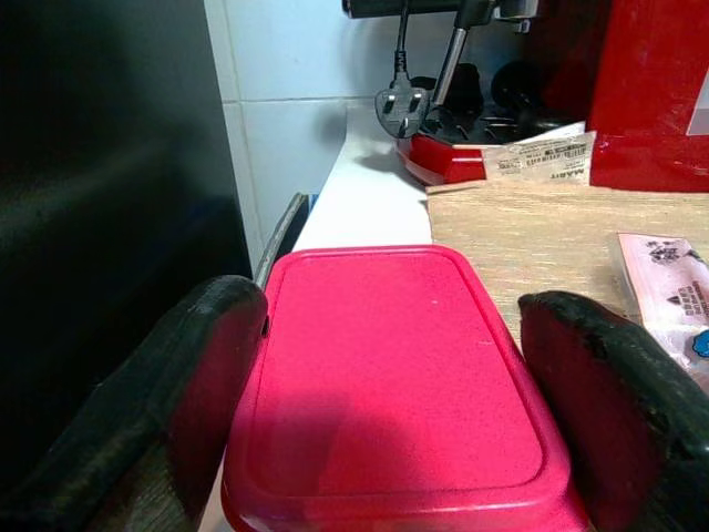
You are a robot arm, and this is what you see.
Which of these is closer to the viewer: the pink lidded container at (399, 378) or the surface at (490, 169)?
The pink lidded container at (399, 378) is nearer the lens.
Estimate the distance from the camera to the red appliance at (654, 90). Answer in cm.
Its depth is about 28.0 cm.
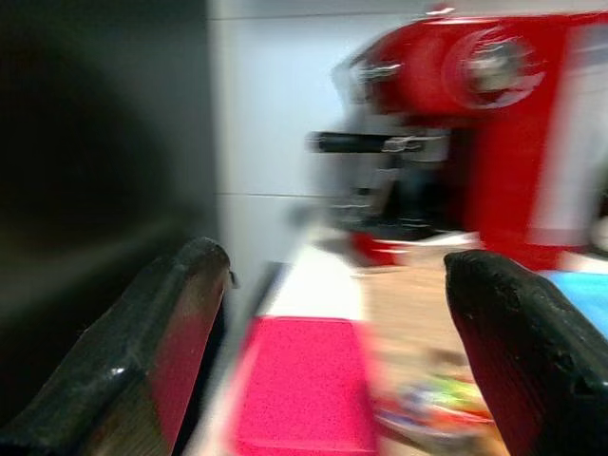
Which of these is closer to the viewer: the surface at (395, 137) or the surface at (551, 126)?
The surface at (551, 126) is nearer the lens.
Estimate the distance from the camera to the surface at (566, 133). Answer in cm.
Its depth is about 35.6 cm.
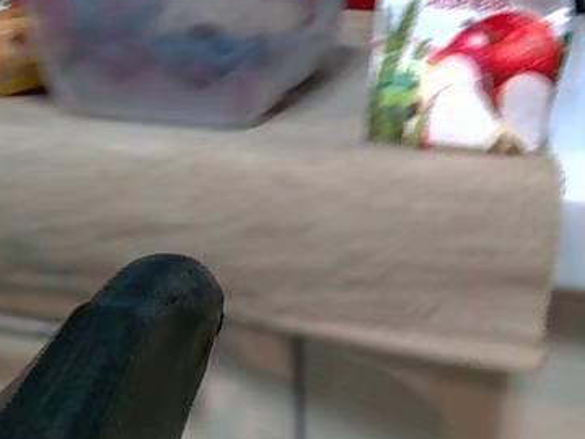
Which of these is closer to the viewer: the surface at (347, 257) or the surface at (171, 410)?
The surface at (171, 410) is nearer the lens.
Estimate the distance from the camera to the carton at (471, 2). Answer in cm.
Its depth is about 24.5 cm.
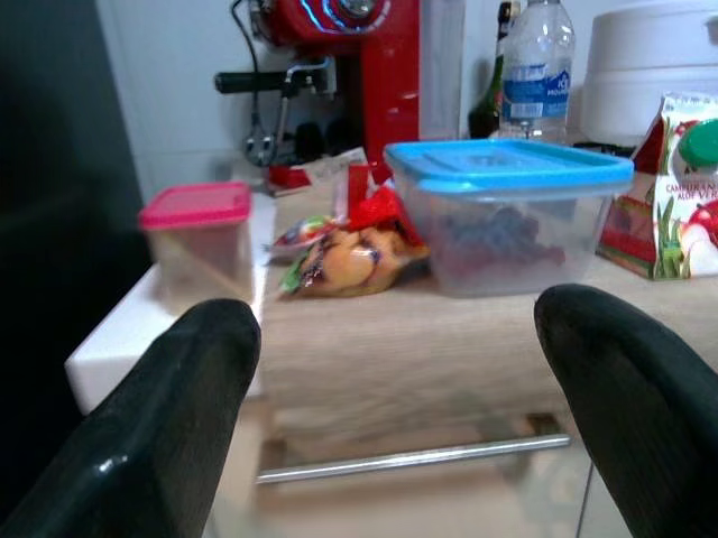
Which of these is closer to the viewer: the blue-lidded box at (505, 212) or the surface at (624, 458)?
The surface at (624, 458) is nearer the lens.
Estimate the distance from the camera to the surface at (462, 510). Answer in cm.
Its depth is about 36.5 cm.
